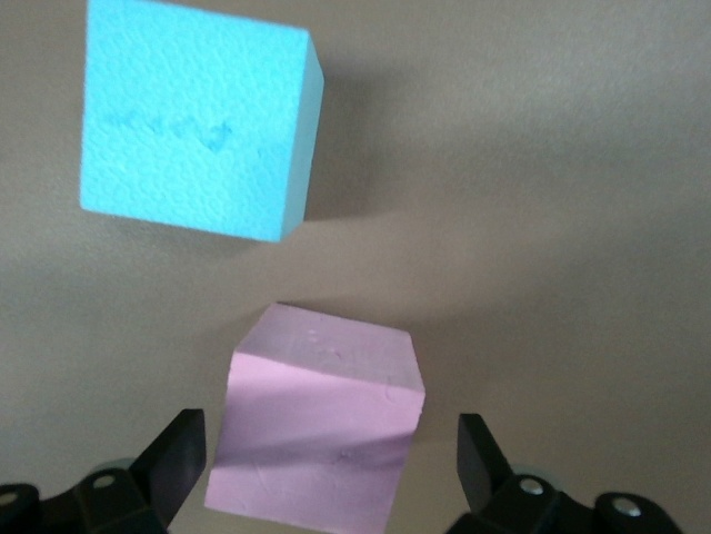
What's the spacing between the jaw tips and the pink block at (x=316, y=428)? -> 2.6 cm
